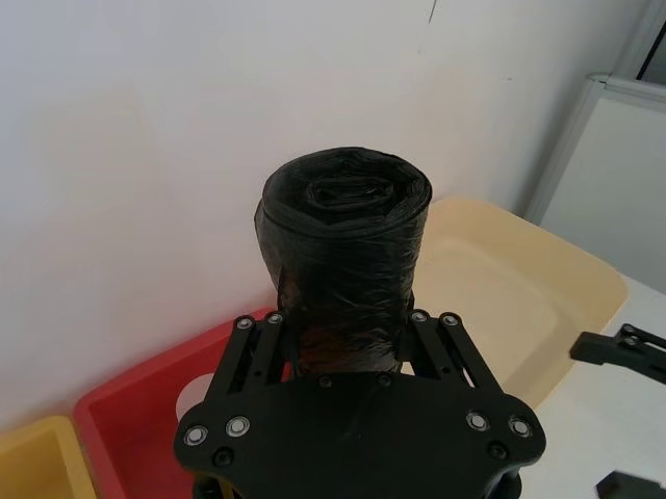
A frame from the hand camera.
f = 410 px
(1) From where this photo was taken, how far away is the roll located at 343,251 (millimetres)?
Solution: Roughly 116mm
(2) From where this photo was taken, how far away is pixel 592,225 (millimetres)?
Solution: Roughly 728mm
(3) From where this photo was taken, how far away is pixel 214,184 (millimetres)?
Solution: Roughly 305mm
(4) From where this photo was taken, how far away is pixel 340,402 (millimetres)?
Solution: Roughly 109mm
